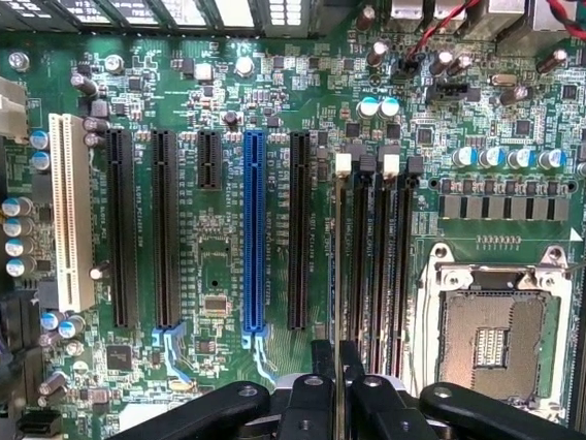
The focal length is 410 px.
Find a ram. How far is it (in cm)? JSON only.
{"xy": [337, 248], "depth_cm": 18.7}
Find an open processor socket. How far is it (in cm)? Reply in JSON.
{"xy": [497, 336], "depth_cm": 19.8}
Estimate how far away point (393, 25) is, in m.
0.17
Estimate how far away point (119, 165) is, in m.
0.18
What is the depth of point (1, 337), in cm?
16.0
